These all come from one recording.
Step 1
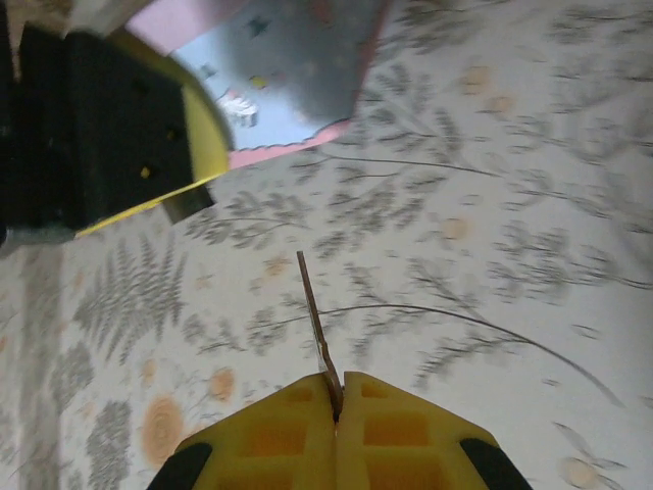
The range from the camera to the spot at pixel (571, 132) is 14.3 centimeters.
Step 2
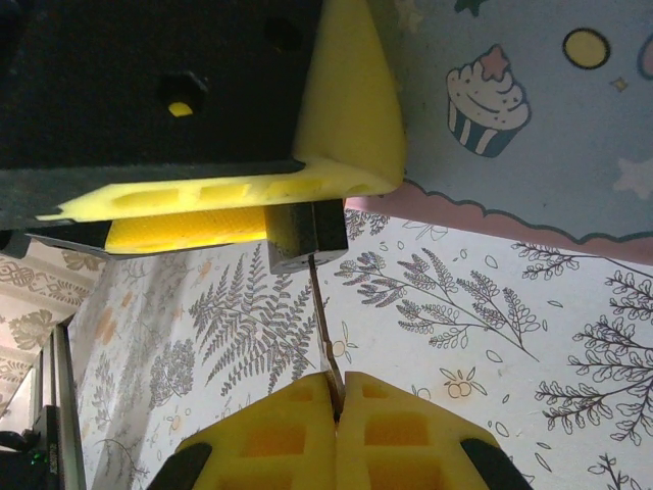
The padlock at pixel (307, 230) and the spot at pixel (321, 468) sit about 4.1 centimeters from each other.
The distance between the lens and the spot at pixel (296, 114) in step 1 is 16.5 centimeters.
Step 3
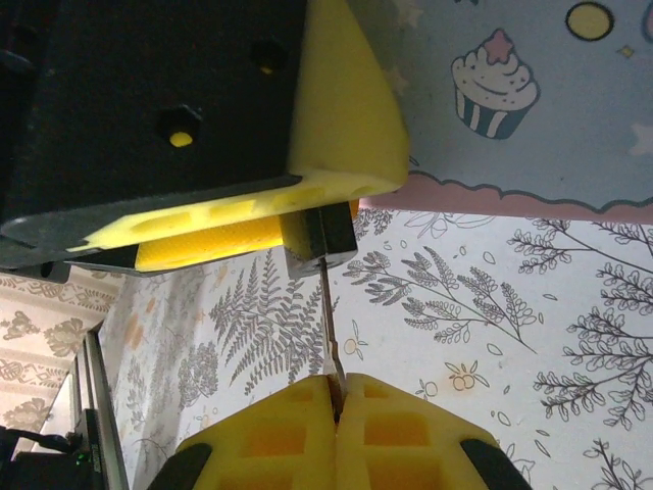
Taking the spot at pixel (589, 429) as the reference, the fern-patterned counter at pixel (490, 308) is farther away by 3.7 centimeters.
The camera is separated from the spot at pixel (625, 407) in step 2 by 10.9 centimeters.
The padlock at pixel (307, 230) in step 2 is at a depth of 7.8 centimeters.
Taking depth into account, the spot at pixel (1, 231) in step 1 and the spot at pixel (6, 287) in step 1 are 48.1 centimeters apart.
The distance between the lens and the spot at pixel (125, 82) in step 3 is 5.1 centimeters.
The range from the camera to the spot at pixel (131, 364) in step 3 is 44.1 centimeters.
